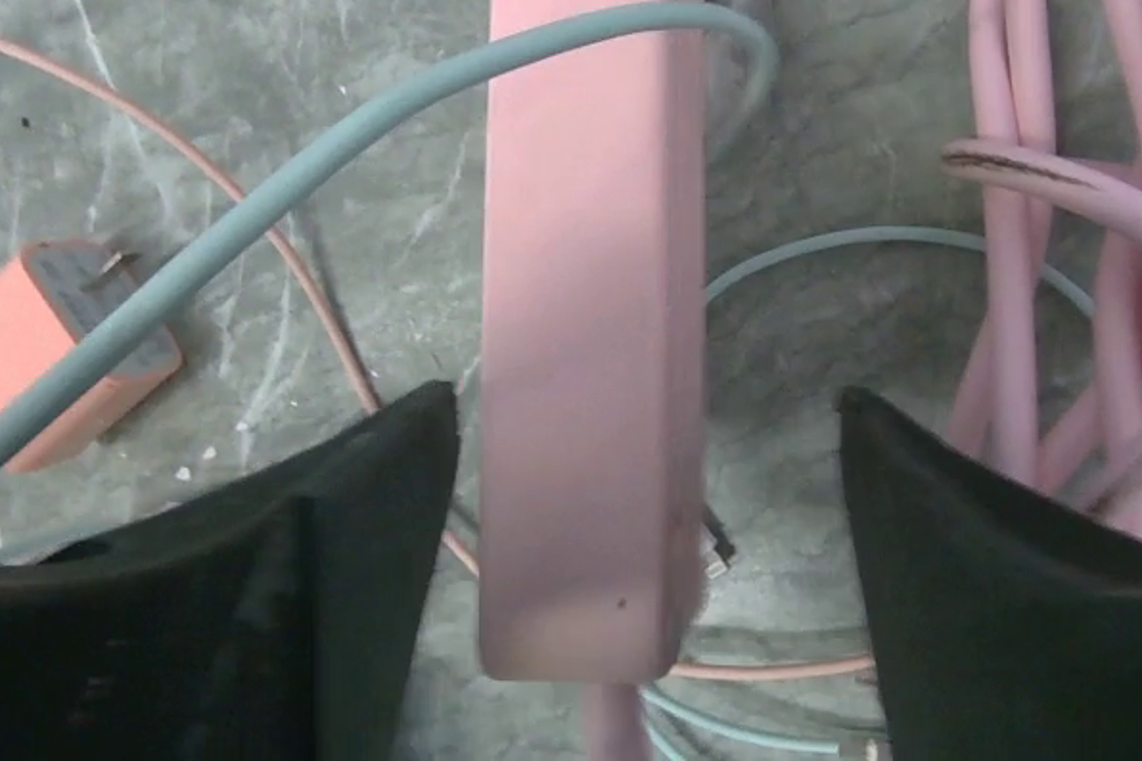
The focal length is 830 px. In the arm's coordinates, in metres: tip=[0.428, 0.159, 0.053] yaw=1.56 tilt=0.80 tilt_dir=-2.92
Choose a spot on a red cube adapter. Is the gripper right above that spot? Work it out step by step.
Red cube adapter: at (62, 282)
Going straight down, the gripper lands at: (645, 401)
Error right in the picture: about -0.152 m
Error up in the picture: about 0.016 m
Picture right, in the arm's axes = (cos(yaw), sin(yaw)) = (cos(1.56), sin(1.56)) = (0.011, 1.000)
Picture up, in the arm's axes = (-sin(yaw), cos(yaw)) = (-1.000, 0.011)
Move = error right * picture right + error up * picture up = -0.152 * (0.011, 1.000) + 0.016 * (-1.000, 0.011) = (-0.018, -0.152) m
New position = tip + move = (0.428, 0.159) + (-0.018, -0.152) = (0.410, 0.007) m
Length of the move = sqrt((-0.018)^2 + (-0.152)^2) = 0.153 m
Lined up (within 0.02 m)? 0.153 >= 0.02, so no
